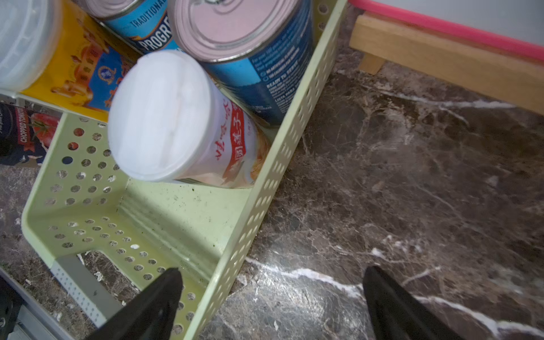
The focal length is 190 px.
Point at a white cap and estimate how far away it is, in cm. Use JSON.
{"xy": [161, 122], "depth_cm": 9.3}
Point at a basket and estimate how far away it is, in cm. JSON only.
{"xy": [155, 225], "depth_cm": 24.1}
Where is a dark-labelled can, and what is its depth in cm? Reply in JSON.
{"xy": [248, 39], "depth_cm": 10.1}
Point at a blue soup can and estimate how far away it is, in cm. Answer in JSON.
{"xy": [136, 19], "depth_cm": 13.5}
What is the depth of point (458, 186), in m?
0.16
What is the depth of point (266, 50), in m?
0.10
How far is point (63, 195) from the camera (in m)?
0.20
